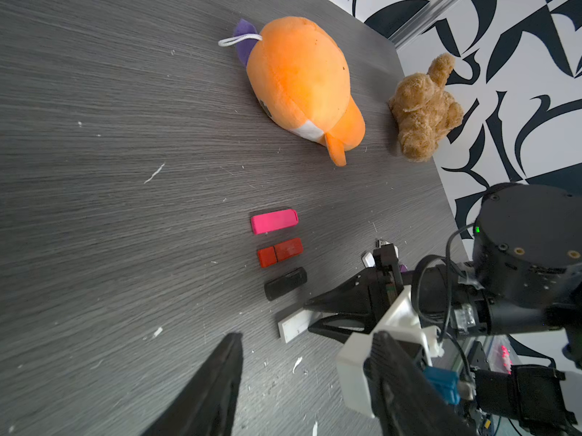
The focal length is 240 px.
Input: From the camera, how far is the surface at (425, 389)? [mm] Reply in plain English.
Output: The surface at (425, 389) sits 66 mm from the camera.
Input: From the camera, how far is the surface at (146, 186)? [mm] Reply in plain English.
Output: The surface at (146, 186) sits 203 mm from the camera.
Input: From the camera, how far is the surface at (425, 281)? [mm] Reply in plain English.
Output: The surface at (425, 281) sits 202 mm from the camera.
Input: From the camera, how far is the surface at (537, 242)? [mm] Reply in plain English.
Output: The surface at (537, 242) sits 131 mm from the camera.
Input: From the camera, how far is the surface at (261, 311)? [mm] Reply in plain English.
Output: The surface at (261, 311) sits 239 mm from the camera.
